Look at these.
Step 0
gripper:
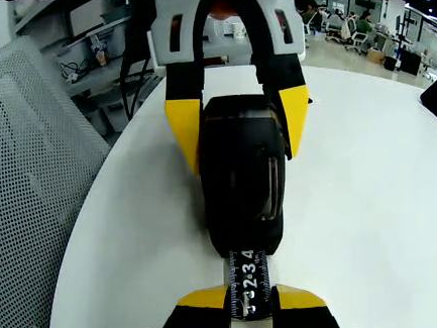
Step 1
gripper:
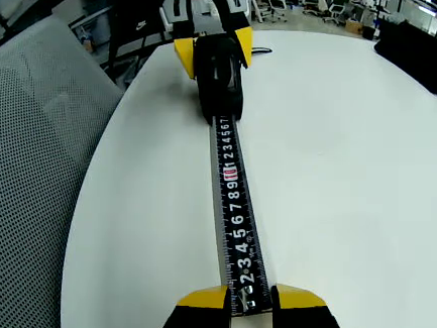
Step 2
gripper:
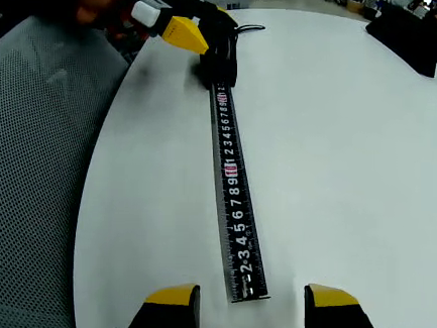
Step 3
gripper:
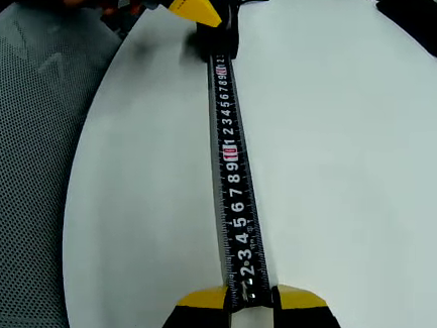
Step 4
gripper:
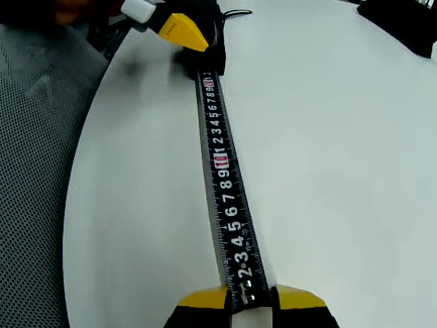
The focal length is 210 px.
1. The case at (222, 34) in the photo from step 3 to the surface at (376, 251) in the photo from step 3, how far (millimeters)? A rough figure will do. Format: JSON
{"value_mm": 239}
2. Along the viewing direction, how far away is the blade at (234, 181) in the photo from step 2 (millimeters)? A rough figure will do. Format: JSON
{"value_mm": 169}
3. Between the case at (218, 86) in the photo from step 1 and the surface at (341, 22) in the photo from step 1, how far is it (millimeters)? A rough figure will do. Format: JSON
{"value_mm": 5263}
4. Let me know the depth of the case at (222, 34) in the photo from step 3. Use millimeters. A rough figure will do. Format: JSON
{"value_mm": 193}
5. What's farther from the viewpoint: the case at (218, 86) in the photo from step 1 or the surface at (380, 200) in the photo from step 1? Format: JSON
{"value": "case at (218, 86) in the photo from step 1"}
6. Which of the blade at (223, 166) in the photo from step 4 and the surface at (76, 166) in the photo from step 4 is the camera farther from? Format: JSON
{"value": "surface at (76, 166) in the photo from step 4"}
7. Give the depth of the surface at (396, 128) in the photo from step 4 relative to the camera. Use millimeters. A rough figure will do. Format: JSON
{"value_mm": 170}
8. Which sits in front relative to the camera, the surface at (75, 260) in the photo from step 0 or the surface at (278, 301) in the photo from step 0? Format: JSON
{"value": "surface at (278, 301) in the photo from step 0"}
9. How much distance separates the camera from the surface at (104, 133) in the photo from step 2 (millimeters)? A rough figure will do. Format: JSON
{"value_mm": 244}
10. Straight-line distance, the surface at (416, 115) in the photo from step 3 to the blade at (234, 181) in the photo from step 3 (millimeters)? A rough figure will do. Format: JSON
{"value_mm": 228}
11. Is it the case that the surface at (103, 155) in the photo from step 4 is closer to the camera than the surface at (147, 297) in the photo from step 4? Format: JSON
{"value": false}
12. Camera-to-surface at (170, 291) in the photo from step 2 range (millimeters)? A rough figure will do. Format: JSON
{"value_mm": 88}
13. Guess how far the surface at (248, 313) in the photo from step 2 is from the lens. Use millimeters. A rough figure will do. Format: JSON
{"value_mm": 122}
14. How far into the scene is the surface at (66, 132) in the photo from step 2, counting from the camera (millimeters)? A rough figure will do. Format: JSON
{"value_mm": 221}
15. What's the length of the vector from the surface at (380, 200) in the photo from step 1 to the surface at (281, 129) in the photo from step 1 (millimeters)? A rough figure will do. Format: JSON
{"value_mm": 119}
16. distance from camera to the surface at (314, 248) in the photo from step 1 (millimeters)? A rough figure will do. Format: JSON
{"value_mm": 128}
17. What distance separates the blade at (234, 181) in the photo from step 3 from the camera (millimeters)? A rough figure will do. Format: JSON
{"value_mm": 141}
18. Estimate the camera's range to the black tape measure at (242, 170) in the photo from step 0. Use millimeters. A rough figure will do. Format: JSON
{"value_mm": 100}
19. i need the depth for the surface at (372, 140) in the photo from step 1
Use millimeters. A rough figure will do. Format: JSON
{"value_mm": 188}
